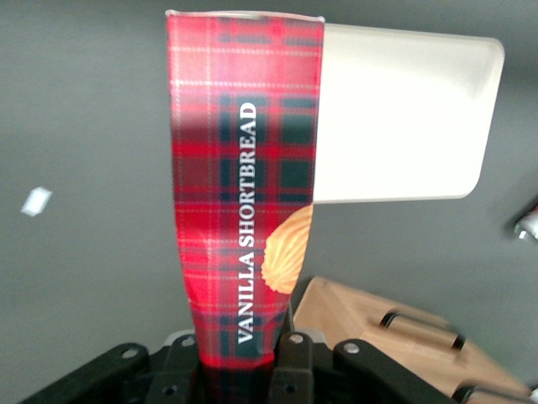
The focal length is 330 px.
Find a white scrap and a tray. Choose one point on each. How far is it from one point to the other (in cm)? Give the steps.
White scrap: at (35, 202), depth ≈ 45.6 cm
Tray: at (403, 118), depth ≈ 54.1 cm
Gap in the image plane ≈ 57.1 cm
Depth gap = 54.1 - 45.6 = 8.5 cm
Straight-line distance = √(gap in the image plane² + depth gap²) = √(57.1² + 8.5²) = 57.7 cm
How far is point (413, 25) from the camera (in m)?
0.503
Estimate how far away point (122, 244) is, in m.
0.502
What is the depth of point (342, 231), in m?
0.584
